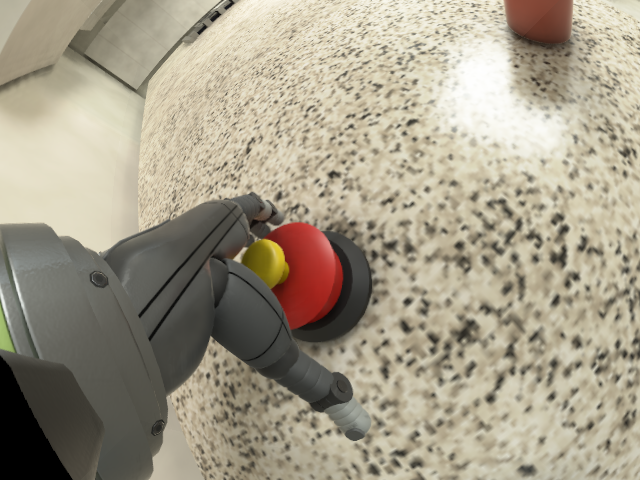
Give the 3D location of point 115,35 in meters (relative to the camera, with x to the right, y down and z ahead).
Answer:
(-1.536, -1.536, 1.142)

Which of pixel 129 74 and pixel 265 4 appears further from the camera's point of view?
pixel 129 74

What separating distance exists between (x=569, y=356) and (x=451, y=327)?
7.8 cm

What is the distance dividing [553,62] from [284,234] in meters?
0.283

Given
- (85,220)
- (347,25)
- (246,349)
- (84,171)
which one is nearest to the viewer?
(246,349)

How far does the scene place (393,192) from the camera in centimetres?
18.2

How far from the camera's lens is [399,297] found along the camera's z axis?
0.156 metres

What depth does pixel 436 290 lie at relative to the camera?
0.479 ft

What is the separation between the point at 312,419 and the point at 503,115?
261 mm

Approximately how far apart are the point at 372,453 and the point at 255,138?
32.5 cm

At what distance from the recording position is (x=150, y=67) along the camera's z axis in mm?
1498

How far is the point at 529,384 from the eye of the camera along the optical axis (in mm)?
98

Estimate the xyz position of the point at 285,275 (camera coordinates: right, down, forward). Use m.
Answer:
(-0.019, 0.020, 0.145)

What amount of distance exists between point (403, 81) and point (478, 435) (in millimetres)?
282

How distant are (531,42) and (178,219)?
1.070ft

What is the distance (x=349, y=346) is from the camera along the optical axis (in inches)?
6.35

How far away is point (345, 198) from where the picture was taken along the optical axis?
0.201 m

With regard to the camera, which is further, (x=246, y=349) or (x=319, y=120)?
(x=319, y=120)

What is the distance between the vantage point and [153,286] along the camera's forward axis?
0.169ft

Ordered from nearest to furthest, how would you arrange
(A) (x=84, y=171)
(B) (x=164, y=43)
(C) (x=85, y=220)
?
(C) (x=85, y=220)
(A) (x=84, y=171)
(B) (x=164, y=43)

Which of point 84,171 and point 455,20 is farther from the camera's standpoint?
point 84,171

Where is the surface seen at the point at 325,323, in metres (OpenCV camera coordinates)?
(0.003, 0.052, 0.160)

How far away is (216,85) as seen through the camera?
45.9 centimetres
